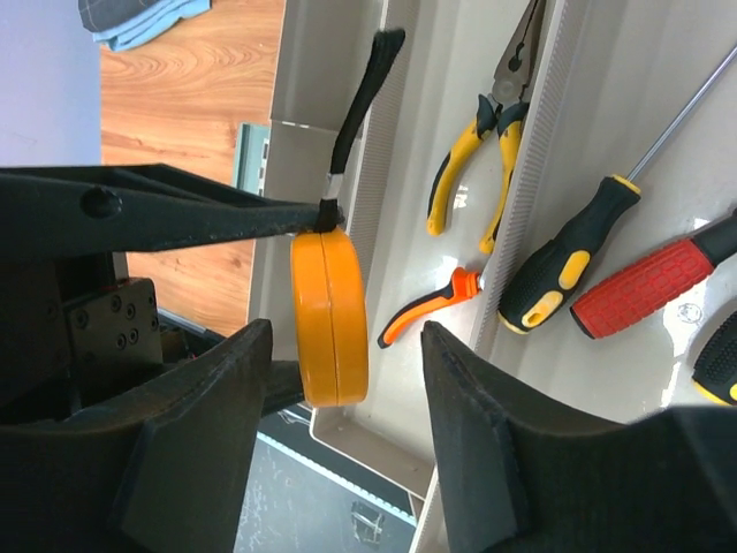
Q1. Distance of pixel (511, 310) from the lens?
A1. 0.216 metres from the camera.

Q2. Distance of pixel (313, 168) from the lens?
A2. 0.468 metres from the camera.

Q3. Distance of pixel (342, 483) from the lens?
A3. 0.572 metres from the camera.

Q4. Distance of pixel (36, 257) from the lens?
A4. 0.106 metres from the camera.

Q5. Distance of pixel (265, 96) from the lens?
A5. 0.556 metres from the camera.

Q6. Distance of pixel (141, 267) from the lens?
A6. 0.748 metres from the camera.

